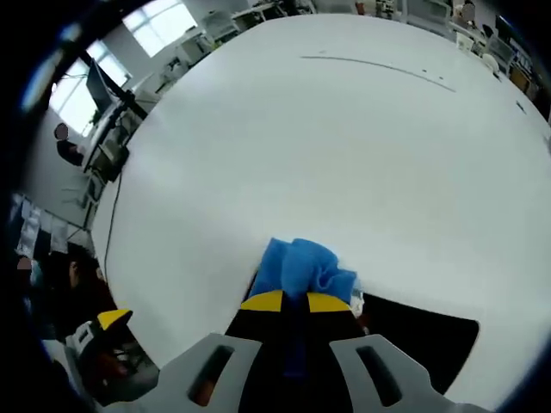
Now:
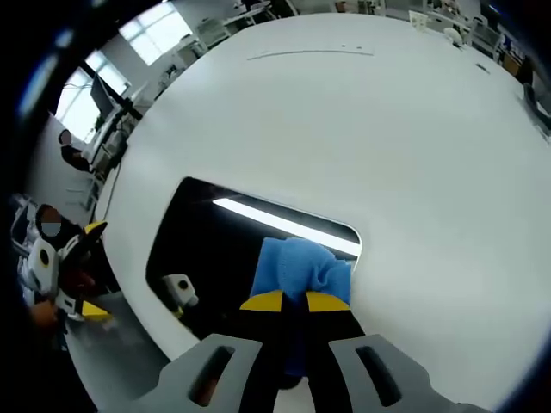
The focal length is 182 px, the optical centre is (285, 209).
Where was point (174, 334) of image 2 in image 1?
out of view
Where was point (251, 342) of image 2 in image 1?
on the gripper
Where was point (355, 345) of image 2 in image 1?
on the gripper
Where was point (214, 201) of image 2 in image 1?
hidden
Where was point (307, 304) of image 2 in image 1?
on the gripper
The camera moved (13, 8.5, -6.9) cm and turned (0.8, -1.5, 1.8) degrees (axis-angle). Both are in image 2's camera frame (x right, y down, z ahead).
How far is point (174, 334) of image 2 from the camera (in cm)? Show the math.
Match in image 1: out of view, so can't triangulate
Depth: about 15.0 cm
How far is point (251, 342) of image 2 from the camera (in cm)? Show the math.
Match in image 1: it moves with the camera, so can't triangulate
Depth: about 5.6 cm
